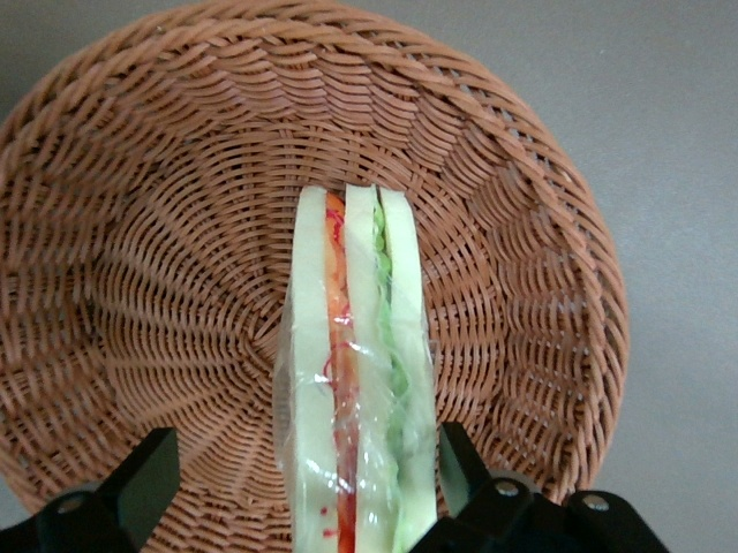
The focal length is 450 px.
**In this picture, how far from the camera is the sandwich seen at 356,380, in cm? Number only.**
14.7

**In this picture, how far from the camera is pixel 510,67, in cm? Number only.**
20.7

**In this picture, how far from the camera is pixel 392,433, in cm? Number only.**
14.3

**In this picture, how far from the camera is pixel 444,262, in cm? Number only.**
21.3

